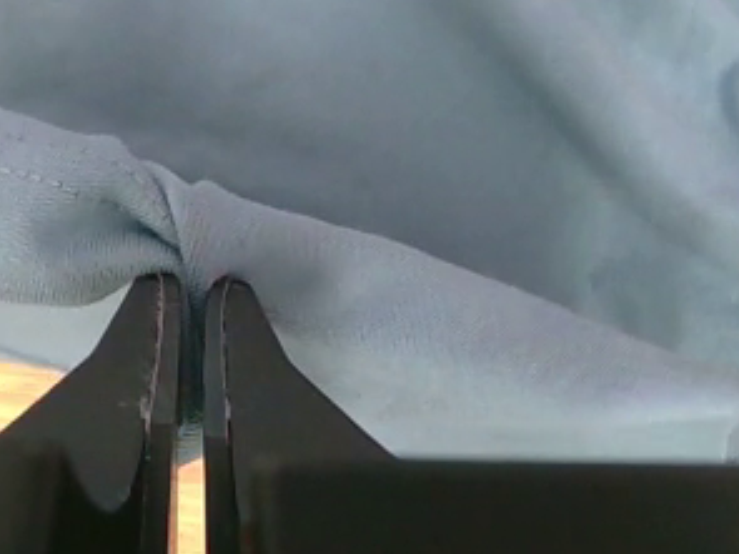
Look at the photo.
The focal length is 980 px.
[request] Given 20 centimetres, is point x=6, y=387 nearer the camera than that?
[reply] no
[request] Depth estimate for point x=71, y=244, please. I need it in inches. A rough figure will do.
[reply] 6 inches
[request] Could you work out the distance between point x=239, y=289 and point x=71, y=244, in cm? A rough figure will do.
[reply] 3 centimetres
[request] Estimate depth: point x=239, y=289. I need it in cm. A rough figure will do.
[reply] 13 centimetres
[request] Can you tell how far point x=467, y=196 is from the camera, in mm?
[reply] 274 millimetres
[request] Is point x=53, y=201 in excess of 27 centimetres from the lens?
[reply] no
